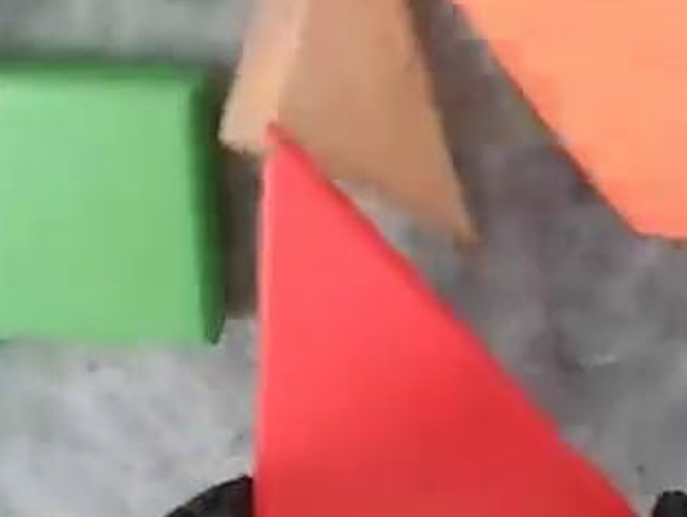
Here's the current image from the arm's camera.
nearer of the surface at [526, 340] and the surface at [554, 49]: the surface at [554, 49]
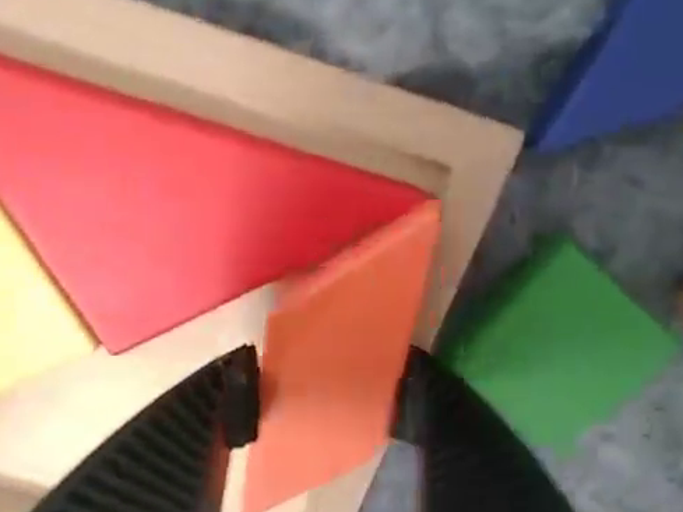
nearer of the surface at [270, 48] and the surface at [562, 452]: the surface at [270, 48]
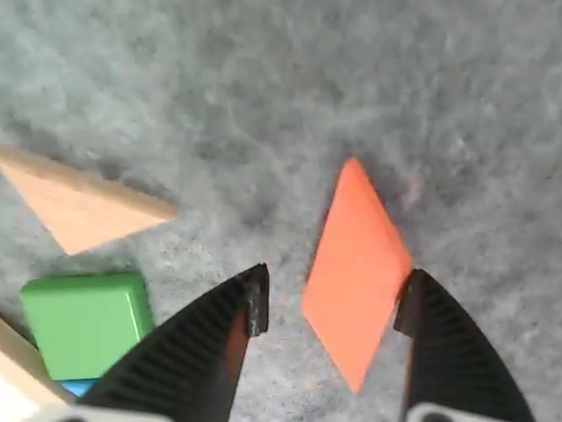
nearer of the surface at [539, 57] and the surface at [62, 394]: the surface at [539, 57]
